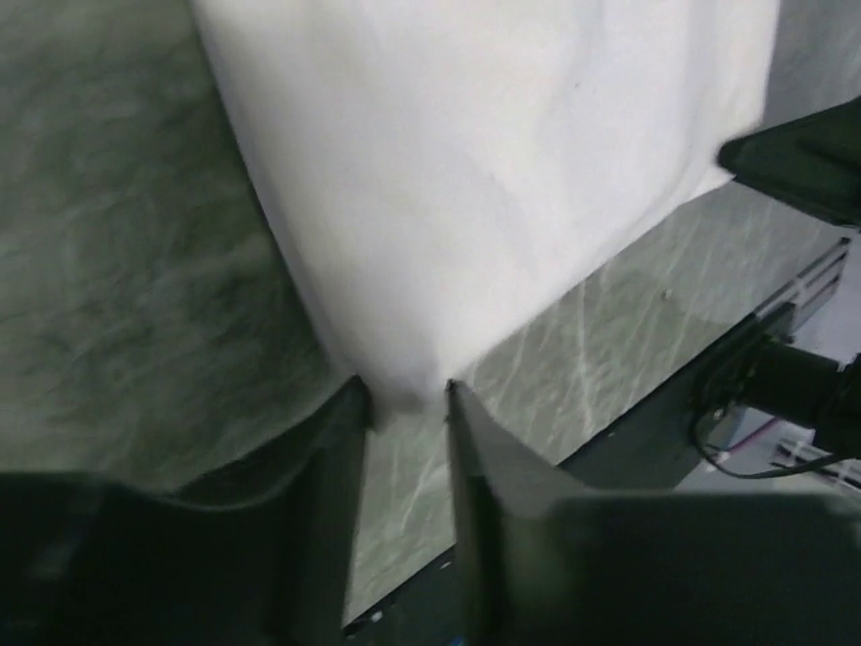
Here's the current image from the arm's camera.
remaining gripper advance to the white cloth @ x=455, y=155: 6.3 centimeters
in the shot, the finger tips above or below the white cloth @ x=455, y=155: below
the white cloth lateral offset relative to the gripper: right by 1.3 centimeters
